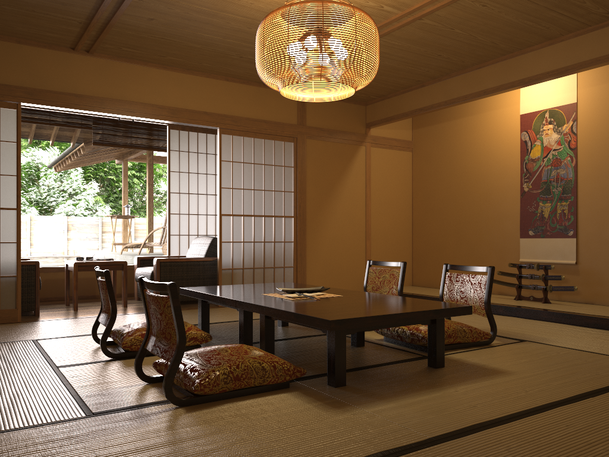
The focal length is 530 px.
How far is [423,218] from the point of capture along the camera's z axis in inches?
279

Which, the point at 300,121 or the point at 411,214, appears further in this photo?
the point at 411,214

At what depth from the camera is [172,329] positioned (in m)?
2.35

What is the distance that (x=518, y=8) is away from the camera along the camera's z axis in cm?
403

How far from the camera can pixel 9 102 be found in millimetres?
4630

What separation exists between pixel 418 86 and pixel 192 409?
15.9ft

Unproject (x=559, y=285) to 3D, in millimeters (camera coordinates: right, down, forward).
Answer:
(2655, 481, 5481)

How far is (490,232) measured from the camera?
6.19m

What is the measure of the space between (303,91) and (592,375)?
2549mm

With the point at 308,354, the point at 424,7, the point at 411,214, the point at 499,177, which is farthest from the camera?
the point at 411,214

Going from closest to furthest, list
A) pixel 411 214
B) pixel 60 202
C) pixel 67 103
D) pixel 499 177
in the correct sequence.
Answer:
pixel 67 103
pixel 499 177
pixel 411 214
pixel 60 202

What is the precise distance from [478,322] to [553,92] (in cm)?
267

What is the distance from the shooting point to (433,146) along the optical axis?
6.95 meters

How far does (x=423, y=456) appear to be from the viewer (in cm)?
178

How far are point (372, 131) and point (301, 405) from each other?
16.8ft

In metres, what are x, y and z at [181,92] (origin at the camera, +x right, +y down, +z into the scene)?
(-1.27, -1.52, 5.46)

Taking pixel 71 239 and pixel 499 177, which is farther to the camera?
pixel 71 239

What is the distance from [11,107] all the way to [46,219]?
7878 mm

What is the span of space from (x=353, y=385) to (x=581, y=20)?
3589mm

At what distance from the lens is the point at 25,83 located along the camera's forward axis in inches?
184

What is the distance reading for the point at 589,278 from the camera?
523cm

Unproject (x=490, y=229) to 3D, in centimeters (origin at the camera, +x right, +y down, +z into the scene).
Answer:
(219, -11, 619)

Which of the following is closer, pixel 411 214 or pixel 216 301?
pixel 216 301
